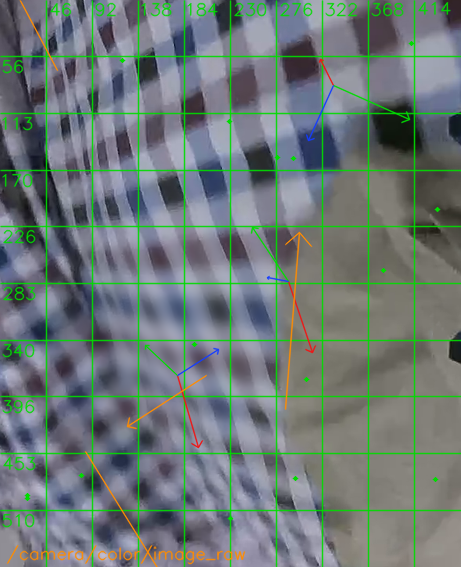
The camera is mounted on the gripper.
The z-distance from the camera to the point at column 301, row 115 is 0.235 m.
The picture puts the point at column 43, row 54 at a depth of 0.467 m.
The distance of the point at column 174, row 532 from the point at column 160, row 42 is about 0.560 m.
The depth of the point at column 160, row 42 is 0.306 m.
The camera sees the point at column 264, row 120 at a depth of 0.256 m.
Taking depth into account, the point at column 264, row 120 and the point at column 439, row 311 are 0.140 m apart.
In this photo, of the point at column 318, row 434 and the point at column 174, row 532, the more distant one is the point at column 174, row 532.
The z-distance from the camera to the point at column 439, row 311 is 0.203 m.
